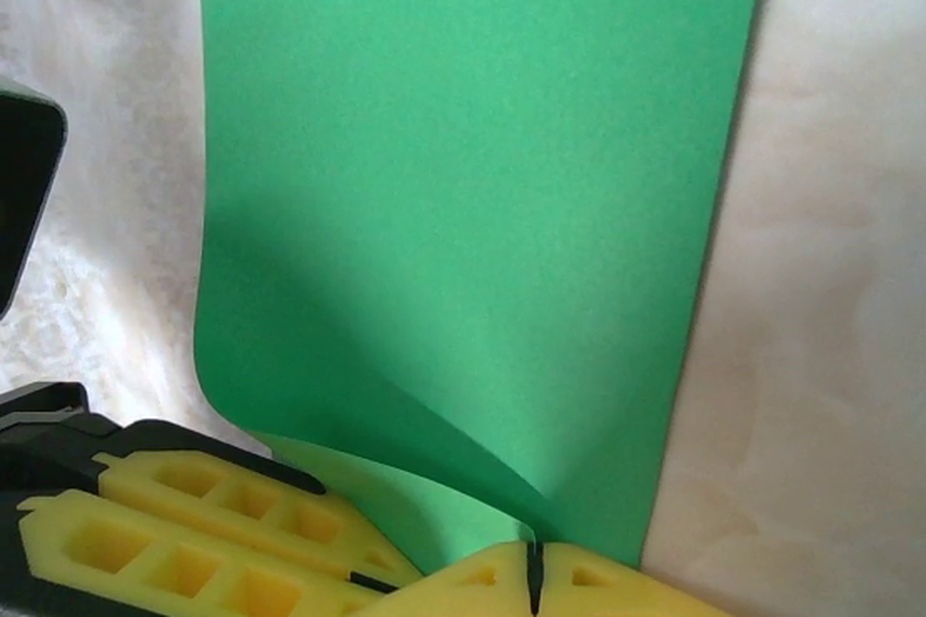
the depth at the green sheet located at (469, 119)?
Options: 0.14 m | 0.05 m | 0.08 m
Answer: 0.08 m
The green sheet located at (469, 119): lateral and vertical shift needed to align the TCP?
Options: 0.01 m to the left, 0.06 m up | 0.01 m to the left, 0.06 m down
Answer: 0.01 m to the left, 0.06 m up
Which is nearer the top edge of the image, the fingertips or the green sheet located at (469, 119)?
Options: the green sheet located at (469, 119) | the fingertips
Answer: the green sheet located at (469, 119)
